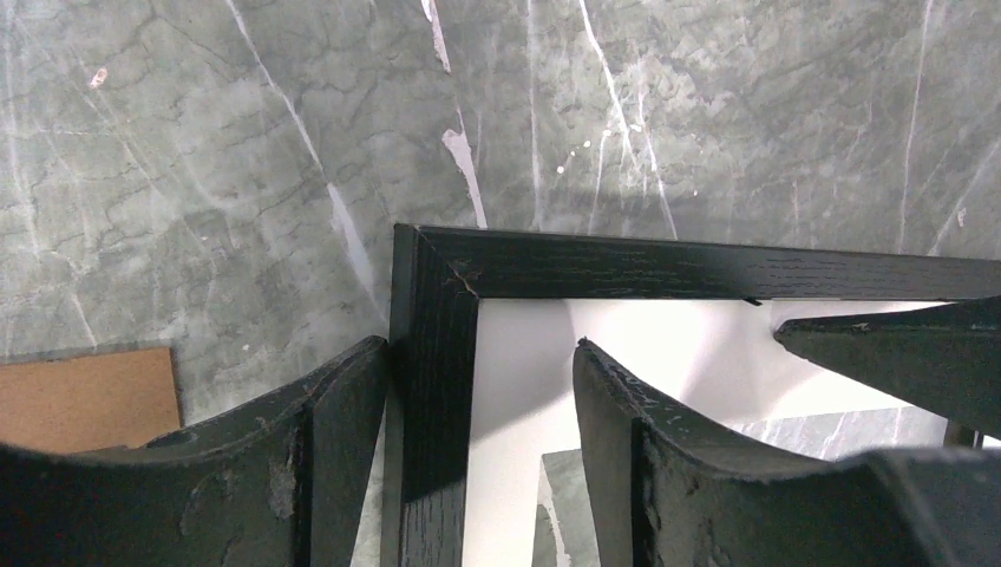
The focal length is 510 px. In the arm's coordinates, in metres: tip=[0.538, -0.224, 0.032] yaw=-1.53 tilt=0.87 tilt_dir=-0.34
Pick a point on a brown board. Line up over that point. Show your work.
Brown board: pixel (92, 402)
Where the gripper would land: (478, 346)
Gap right in the picture ≈ -0.096 m
Gap up in the picture ≈ -0.010 m
Picture right, in the arm's axes = (cos(yaw), sin(yaw)) = (cos(-1.53), sin(-1.53)) = (0.041, -0.999)
Picture up, in the arm's axes = (-sin(yaw), cos(yaw)) = (0.999, 0.041)
Move = gap right × picture right + gap up × picture up = -0.096 × (0.041, -0.999) + (-0.010) × (0.999, 0.041) = (-0.014, 0.095) m
Goal = tip + move = (0.538, -0.224) + (-0.014, 0.095) = (0.524, -0.129) m
Length of the move = √((-0.014)² + 0.095²) = 0.096 m
Already lined up (within 0.02 m)? 0.096 ≥ 0.02, so no
